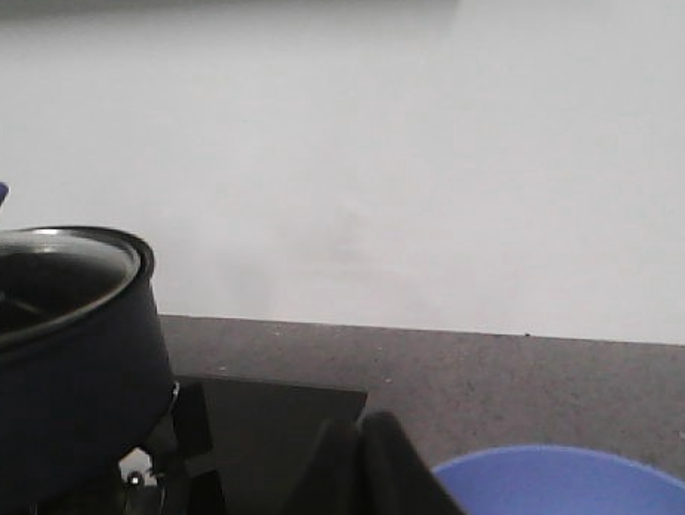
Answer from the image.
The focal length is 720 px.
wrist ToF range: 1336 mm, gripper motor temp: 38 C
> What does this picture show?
A kitchen counter against a white wall, with a lidded dark pot on a black stove and a round blue item partly in view.
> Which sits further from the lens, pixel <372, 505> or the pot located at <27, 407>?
the pot located at <27, 407>
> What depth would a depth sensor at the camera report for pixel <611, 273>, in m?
roughly 0.548 metres
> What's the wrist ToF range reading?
1336 mm
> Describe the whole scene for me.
A dark pot with a glass lid sits on a black stove at the left, on a speckled grey-brown countertop. Part of a round blue object shows at the bottom right, and a plain white wall fills the background. A blurry dark shape, likely the gripper, pokes up at the bottom centre.
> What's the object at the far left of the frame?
A dark pot with a glass lid
